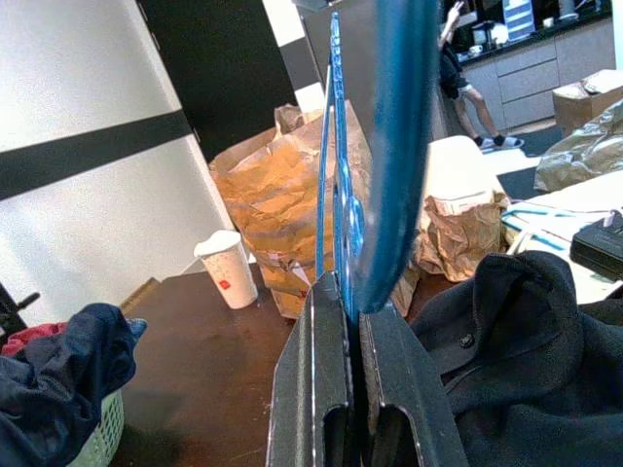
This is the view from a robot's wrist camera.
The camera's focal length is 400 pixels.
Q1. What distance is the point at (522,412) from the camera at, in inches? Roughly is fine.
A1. 9 in

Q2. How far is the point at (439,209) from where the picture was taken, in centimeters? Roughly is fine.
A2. 55 cm

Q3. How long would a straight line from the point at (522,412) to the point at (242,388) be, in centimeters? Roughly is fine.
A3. 37 cm

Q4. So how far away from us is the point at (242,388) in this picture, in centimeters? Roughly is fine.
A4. 51 cm

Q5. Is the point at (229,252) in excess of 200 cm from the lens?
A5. no

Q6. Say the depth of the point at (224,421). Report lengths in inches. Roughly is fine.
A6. 18 in

